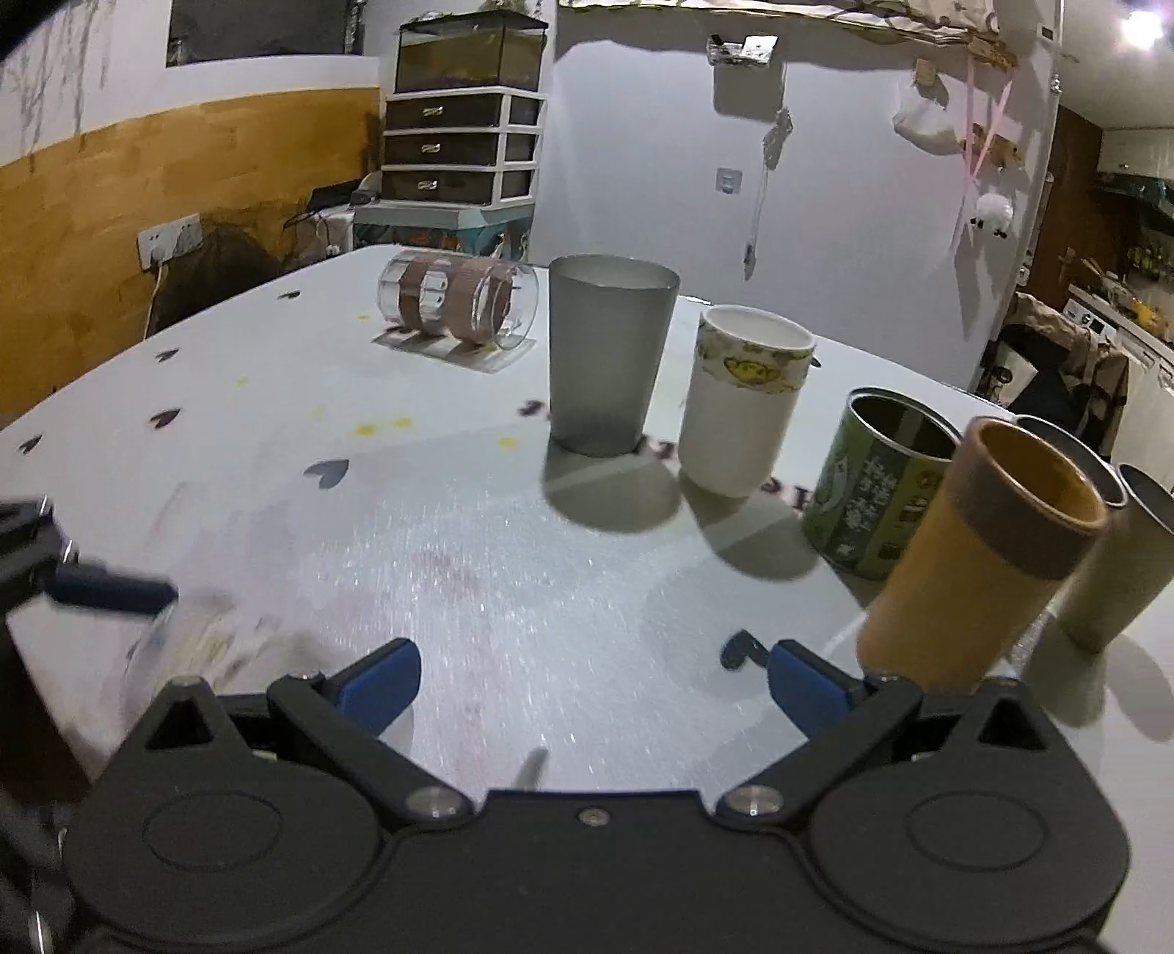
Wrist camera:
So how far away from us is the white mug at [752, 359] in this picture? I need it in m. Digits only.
0.254
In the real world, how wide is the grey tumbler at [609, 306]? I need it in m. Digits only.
0.065
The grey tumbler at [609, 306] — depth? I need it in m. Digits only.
0.274
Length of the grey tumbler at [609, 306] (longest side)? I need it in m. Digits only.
0.125
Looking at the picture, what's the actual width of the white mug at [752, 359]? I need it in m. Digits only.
0.057
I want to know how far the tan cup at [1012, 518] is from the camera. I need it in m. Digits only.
0.145
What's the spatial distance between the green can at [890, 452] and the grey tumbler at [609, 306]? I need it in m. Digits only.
0.161
